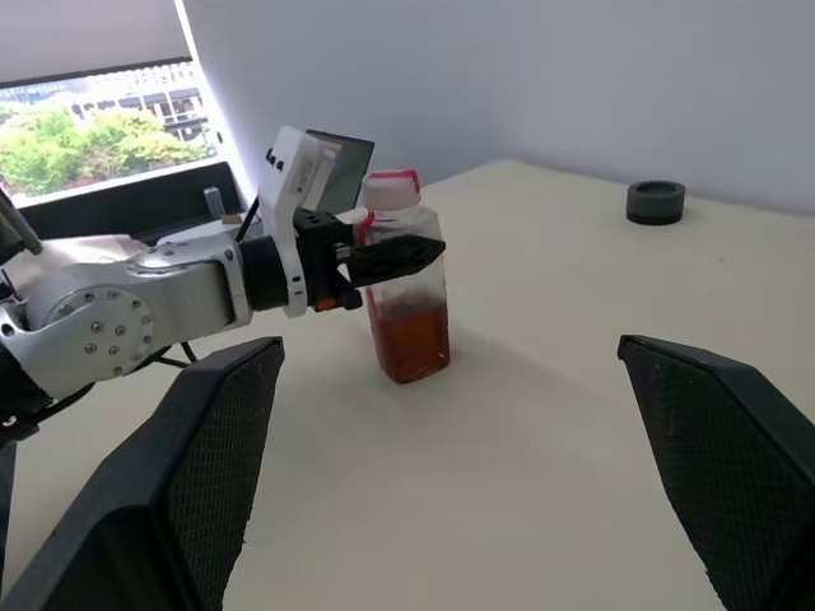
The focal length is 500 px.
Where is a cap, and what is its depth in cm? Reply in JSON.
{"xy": [391, 190], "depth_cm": 34.1}
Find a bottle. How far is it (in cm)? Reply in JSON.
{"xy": [405, 306], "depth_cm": 36.4}
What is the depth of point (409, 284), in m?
0.357
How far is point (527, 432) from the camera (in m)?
0.335
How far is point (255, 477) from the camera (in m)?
0.085
